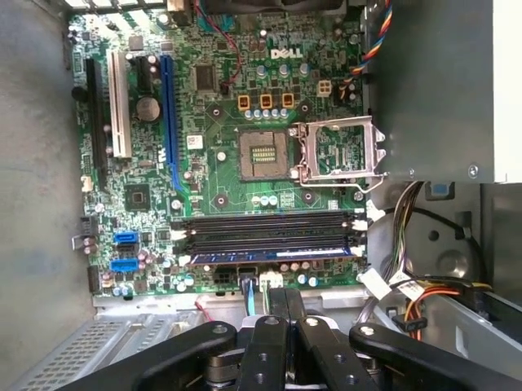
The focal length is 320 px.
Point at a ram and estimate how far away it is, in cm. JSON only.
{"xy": [270, 256], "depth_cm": 26.4}
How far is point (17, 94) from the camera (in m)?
0.216
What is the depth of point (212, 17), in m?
0.249
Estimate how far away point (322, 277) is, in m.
0.284
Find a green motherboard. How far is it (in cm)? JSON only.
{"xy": [219, 114], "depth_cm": 27.4}
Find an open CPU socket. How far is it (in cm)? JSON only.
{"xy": [268, 154], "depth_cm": 27.5}
